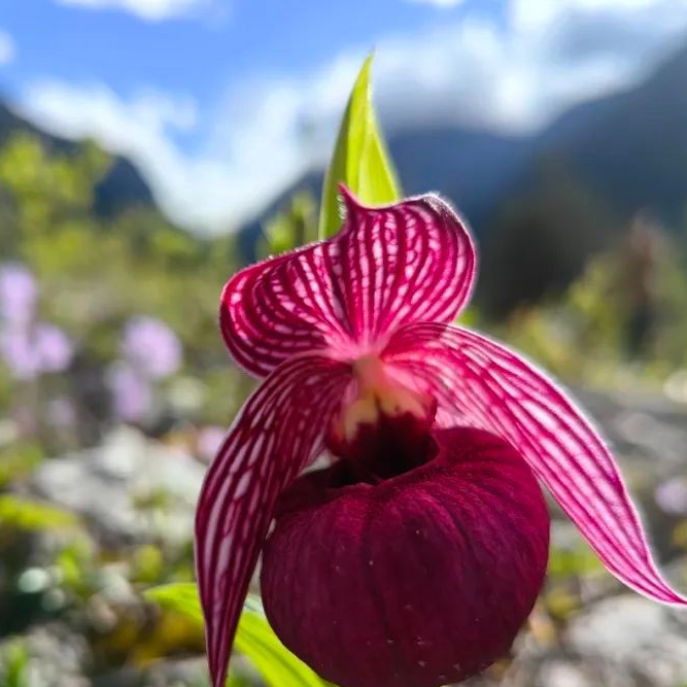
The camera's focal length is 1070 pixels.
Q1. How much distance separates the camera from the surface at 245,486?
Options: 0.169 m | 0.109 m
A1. 0.169 m

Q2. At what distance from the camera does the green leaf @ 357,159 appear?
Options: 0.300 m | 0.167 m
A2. 0.167 m

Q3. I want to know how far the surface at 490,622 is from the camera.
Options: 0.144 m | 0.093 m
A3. 0.144 m

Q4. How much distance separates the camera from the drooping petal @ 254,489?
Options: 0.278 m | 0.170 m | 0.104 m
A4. 0.170 m

